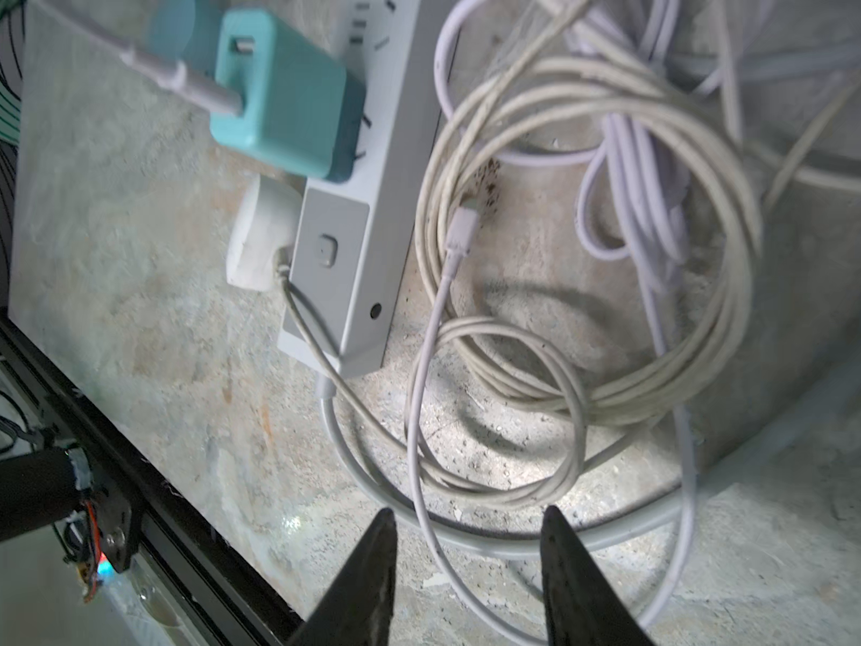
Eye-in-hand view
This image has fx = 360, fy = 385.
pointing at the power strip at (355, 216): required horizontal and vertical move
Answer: 0.045 meters to the left, 0.056 meters up
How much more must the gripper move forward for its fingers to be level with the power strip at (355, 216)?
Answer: 0.093 meters
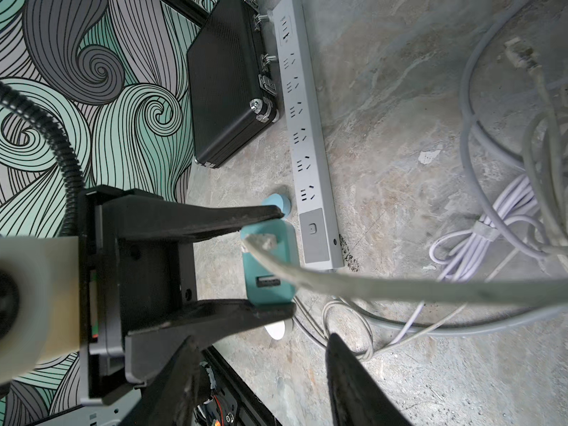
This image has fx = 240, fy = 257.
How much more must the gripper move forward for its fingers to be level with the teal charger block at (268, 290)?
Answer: 0.032 meters
